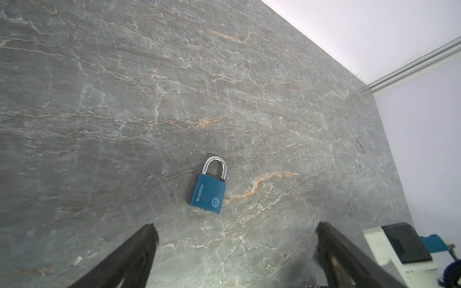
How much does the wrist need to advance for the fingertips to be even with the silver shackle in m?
About 0.119m
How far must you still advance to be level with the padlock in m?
About 0.087m
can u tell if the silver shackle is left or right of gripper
Left
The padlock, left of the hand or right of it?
Left
